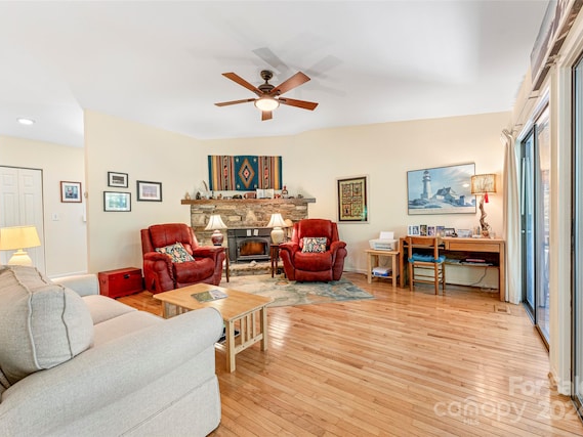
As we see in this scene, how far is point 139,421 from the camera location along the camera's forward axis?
1.06 m

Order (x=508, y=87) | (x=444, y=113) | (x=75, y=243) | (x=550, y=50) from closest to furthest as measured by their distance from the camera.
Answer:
(x=550, y=50) < (x=508, y=87) < (x=444, y=113) < (x=75, y=243)

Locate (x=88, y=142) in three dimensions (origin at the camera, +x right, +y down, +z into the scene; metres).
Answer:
(-2.82, -1.05, 3.68)

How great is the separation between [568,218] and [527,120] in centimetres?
150

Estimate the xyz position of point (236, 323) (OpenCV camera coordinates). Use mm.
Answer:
(-555, 1051, 2669)

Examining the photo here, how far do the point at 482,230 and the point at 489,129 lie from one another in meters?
1.43

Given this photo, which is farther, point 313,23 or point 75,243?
point 75,243

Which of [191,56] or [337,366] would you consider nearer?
[337,366]

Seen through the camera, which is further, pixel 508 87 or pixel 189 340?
pixel 508 87

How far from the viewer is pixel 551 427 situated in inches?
55.3

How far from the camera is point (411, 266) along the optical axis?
376cm

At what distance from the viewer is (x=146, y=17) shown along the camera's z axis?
1952 mm

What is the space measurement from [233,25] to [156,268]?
9.12 ft

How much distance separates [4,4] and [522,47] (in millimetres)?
3971

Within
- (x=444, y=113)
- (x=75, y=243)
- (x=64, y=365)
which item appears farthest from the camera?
(x=75, y=243)

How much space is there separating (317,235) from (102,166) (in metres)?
3.40

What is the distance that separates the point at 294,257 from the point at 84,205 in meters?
4.48

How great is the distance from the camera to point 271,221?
15.9 feet

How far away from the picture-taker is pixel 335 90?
3243 millimetres

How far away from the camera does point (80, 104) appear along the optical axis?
3.46 m

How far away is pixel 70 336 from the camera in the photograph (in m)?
0.91

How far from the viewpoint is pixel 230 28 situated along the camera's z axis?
82.1 inches

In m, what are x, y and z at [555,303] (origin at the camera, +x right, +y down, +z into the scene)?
(1.63, 0.53, 1.69)
